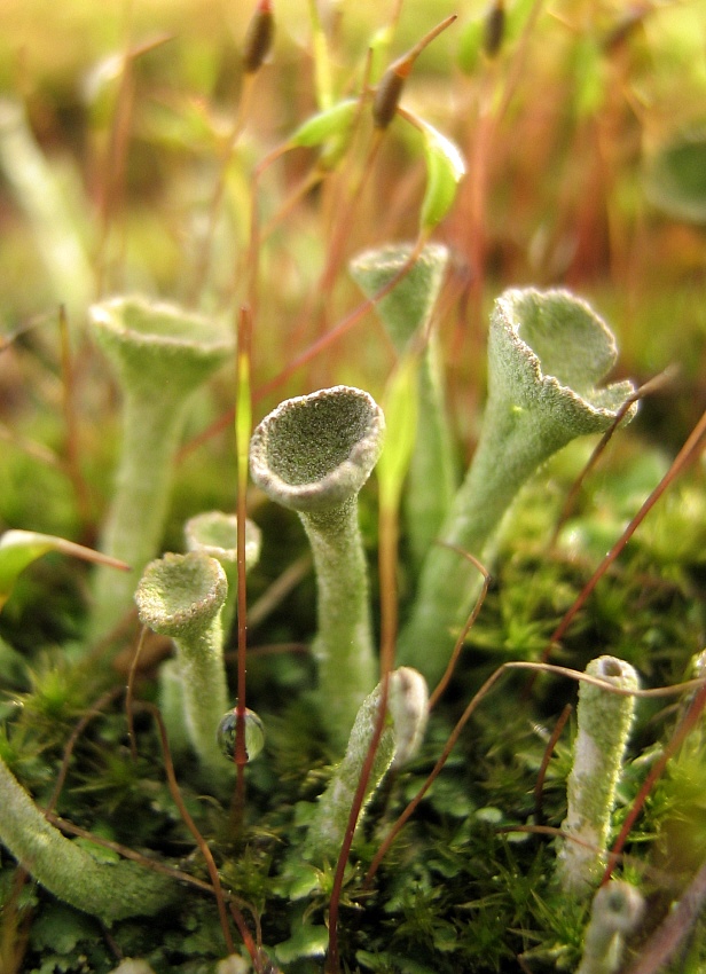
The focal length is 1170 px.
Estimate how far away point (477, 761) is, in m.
0.05
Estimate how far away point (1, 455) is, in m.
0.06
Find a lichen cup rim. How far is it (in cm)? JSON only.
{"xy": [159, 324], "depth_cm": 5.1}
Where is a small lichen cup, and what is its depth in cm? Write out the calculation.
Pixel: (515, 446)
Edges: (415, 666), (580, 301)
Span in the image = √((580 - 415)² + (666 - 301)²) = 401 px
Physical span ≈ 1.5 cm
Depth = focal length · physical span / span in the image = 1170 · 1.5 / 401 = 4.4 cm
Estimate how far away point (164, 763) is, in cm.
4.7
